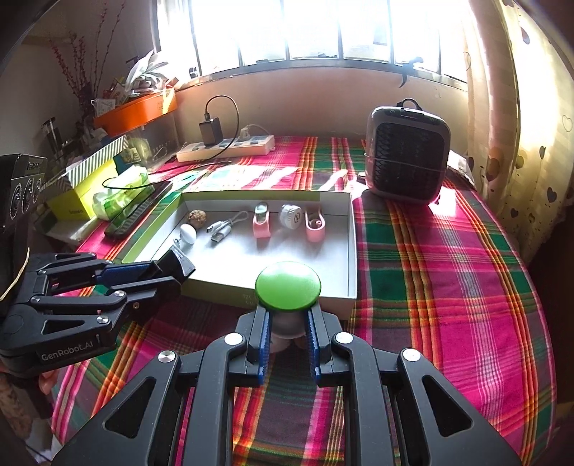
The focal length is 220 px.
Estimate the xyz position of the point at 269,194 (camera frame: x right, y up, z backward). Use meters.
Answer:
(-0.020, 0.058, -0.275)

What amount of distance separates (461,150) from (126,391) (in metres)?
0.770

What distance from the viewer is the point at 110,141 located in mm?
455

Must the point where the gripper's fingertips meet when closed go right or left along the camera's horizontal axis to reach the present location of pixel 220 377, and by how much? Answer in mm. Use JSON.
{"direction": "left", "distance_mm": 22}

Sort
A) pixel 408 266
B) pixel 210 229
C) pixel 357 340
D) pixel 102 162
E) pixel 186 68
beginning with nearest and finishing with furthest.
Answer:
1. pixel 357 340
2. pixel 408 266
3. pixel 210 229
4. pixel 102 162
5. pixel 186 68

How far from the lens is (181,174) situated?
441 mm

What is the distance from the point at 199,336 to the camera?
17.4 centimetres

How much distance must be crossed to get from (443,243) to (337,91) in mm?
466

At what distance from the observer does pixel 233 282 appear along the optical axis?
0.706 feet

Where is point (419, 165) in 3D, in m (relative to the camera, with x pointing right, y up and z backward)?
(0.173, 0.097, -0.235)

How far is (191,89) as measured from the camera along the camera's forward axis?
0.528 m

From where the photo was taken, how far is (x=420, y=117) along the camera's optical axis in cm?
20.4

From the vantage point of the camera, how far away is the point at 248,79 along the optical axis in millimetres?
491

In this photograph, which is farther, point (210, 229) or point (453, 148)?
point (453, 148)

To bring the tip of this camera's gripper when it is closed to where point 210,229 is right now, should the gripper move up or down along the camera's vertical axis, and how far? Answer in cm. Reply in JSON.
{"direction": "up", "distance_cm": 5.0}

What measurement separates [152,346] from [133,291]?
0.088 m

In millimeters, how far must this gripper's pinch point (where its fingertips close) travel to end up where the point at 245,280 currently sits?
95

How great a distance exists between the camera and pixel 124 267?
0.137m

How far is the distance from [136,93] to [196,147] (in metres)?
0.246

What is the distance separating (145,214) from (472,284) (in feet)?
1.601

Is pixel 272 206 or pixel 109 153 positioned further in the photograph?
pixel 109 153

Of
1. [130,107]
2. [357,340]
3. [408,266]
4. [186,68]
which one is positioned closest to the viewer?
[357,340]

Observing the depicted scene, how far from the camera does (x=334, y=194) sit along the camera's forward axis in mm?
256

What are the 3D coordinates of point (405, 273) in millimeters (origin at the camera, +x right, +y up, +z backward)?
(123, -34, -200)

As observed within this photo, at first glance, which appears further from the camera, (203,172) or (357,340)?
(203,172)

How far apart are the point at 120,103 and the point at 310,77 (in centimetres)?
52.2

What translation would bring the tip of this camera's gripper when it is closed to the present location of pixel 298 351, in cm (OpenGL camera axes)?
(0.9, -5.2, -3.0)
